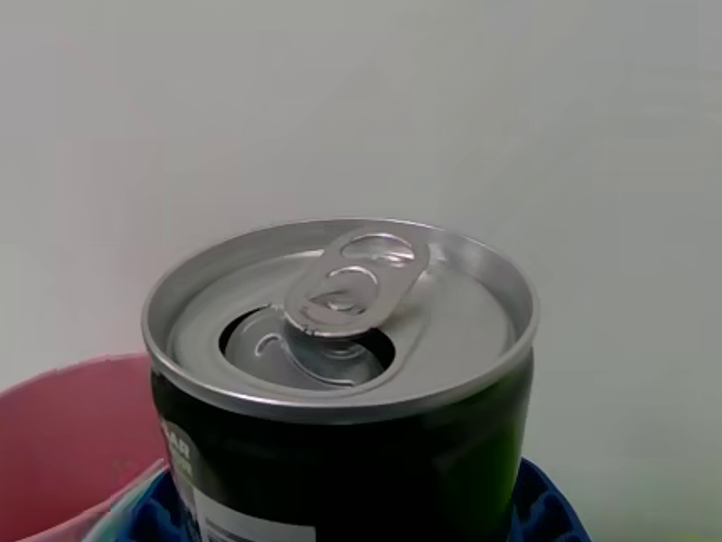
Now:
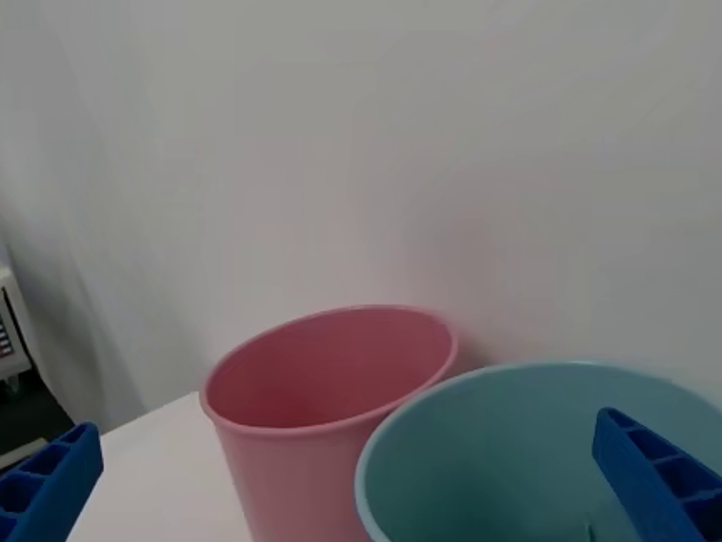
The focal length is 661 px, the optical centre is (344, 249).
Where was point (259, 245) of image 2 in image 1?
out of view
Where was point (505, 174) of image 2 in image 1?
[233, 215]
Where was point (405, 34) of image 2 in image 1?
[112, 52]
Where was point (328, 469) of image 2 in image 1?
out of view
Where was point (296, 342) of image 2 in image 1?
[25, 409]
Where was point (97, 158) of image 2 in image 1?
out of view
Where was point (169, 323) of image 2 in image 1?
out of view
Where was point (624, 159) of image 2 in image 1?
[347, 203]
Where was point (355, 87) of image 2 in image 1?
[69, 110]
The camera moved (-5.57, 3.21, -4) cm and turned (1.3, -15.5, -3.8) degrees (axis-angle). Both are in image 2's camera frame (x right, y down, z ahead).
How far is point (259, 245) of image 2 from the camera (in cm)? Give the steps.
In image 1: out of view, so can't triangulate
Depth ≈ 67.0 cm
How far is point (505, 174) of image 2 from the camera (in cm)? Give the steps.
In image 1: (233, 215)
Lens distortion: small
Corrected for the turn = (233, 215) rotated by (-1.3, 15.5, 3.8) degrees = (415, 229)
Disparity in x = 415 − 505 = -90 px
Pixels from centre = 415 − 344 = 71 px
Depth = (focal length × move right − pixels from centre × move ahead) ÷ disparity = (661 × (-5.57) − 71 × (-4)) ÷ (-90) = (-3681.77 − (-284)) ÷ (-90) = -3397.77 ÷ (-90) = 37.8 cm
